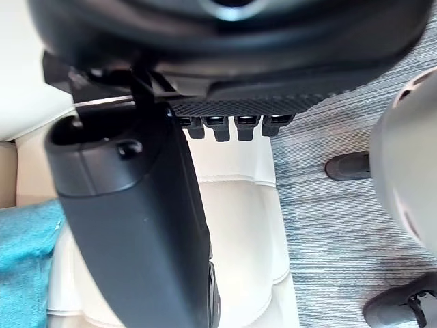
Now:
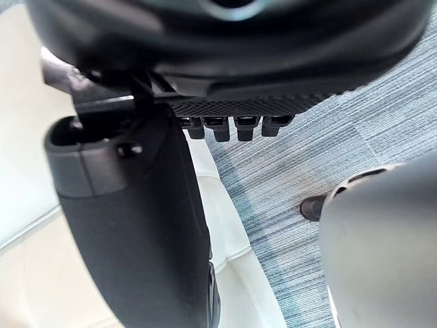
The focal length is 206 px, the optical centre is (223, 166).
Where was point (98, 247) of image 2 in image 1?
on the gripper
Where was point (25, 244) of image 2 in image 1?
hidden
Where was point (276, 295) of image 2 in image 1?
[285, 238]
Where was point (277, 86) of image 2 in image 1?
on the gripper
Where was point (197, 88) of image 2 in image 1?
on the gripper
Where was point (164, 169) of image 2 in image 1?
on the gripper
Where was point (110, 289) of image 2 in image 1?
on the gripper
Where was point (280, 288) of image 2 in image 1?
[291, 233]
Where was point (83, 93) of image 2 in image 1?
on the gripper
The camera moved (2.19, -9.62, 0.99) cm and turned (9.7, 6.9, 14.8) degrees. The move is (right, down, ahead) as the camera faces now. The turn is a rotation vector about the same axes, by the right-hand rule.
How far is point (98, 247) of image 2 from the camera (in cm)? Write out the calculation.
In image 1: it moves with the camera, so can't triangulate
Depth by eye ~ 5.0 cm
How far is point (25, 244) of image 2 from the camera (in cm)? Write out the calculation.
In image 1: hidden, so can't triangulate
Depth by eye ~ 34.9 cm
